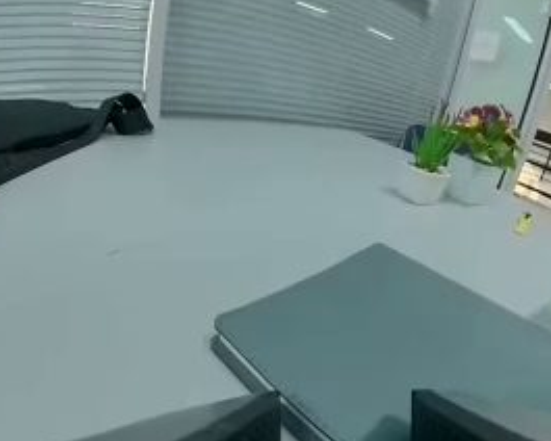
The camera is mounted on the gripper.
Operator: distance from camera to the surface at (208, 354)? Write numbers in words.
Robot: fourteen centimetres
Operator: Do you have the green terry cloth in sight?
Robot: no
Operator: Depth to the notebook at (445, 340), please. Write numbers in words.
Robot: fourteen centimetres
